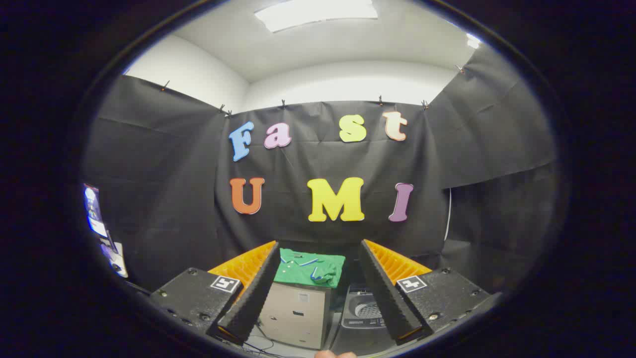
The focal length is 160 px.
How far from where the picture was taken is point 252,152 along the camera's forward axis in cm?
118.3

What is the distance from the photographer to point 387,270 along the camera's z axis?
0.293 feet

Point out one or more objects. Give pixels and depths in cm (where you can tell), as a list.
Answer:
- washer [365, 313]
- shirt [309, 268]: 51.1 cm
- pale box [296, 313]

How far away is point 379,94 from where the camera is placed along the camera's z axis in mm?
1104

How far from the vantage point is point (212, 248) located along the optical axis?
944mm

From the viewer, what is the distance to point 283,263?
0.537 meters

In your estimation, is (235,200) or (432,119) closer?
(432,119)

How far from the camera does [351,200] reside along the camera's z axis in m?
1.010

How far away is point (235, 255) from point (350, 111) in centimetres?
163.7

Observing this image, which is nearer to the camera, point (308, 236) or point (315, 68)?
point (308, 236)

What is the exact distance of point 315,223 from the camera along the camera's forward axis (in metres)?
1.035

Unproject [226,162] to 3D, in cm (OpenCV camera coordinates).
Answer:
(-83.1, -17.9, 119.6)

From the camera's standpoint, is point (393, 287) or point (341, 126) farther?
point (341, 126)

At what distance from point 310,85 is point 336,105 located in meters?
0.449

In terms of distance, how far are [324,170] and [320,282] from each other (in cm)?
79.7

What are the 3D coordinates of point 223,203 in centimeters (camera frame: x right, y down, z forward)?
(-80.9, 20.8, 112.2)

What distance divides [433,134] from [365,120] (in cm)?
54.1

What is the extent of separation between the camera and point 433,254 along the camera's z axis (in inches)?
31.87
